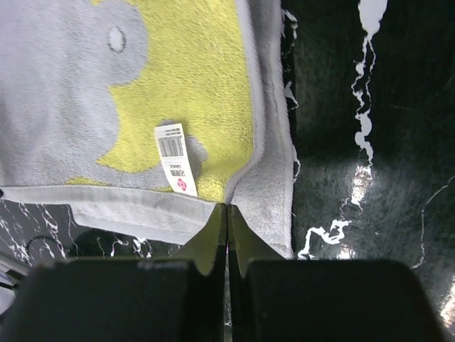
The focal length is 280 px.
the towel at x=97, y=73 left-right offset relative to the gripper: 87 mm left
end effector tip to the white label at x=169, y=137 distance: 66 mm
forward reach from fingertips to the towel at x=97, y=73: 90 mm
